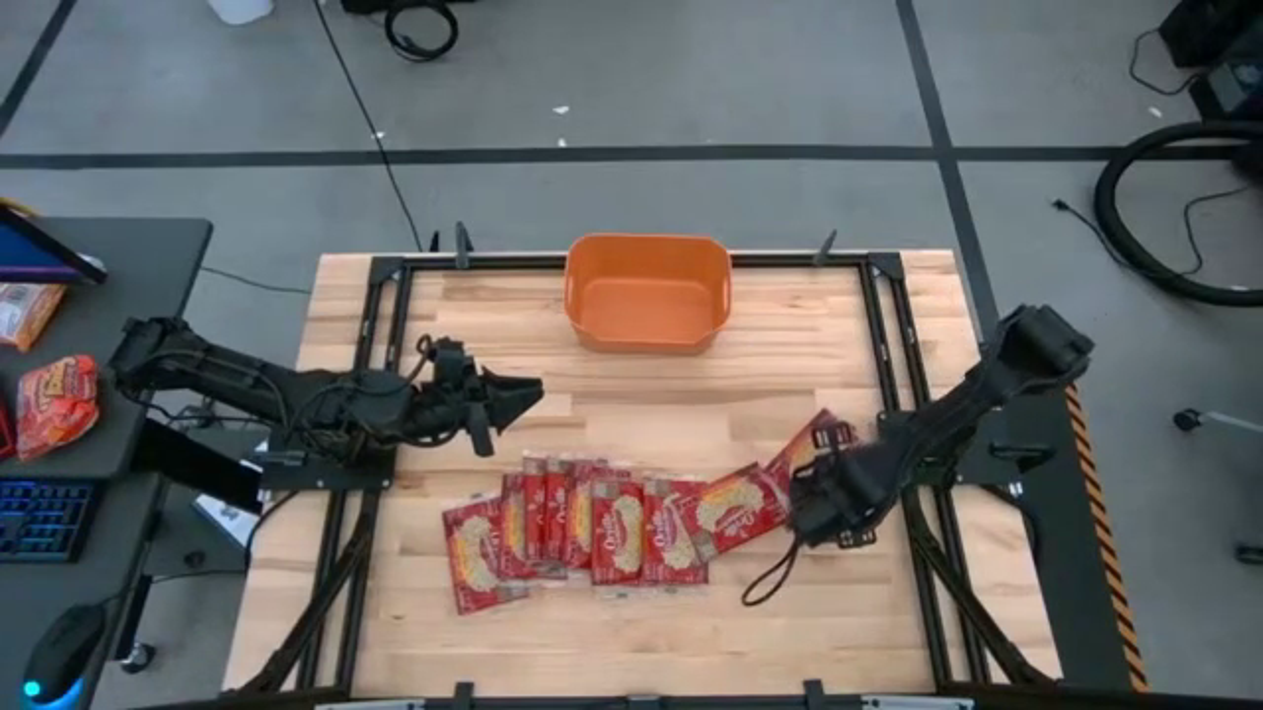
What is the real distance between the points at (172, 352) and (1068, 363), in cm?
98.0
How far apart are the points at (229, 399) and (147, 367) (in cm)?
11.3
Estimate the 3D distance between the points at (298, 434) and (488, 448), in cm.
36.8
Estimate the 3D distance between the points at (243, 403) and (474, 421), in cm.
36.8
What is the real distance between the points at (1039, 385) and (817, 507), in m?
0.289
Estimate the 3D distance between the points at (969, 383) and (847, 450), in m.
0.300
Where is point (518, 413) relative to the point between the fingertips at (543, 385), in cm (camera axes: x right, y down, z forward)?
-2.7, 3.2, -2.9
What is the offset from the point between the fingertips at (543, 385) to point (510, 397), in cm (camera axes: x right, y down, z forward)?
-3.4, 1.2, -4.2
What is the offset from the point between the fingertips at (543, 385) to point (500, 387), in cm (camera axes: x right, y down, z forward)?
-5.6, 0.3, 0.4
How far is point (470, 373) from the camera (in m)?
0.845
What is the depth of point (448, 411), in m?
0.741
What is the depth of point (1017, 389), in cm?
65.7
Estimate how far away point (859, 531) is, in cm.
90.5
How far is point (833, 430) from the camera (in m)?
0.930
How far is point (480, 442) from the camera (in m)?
0.694
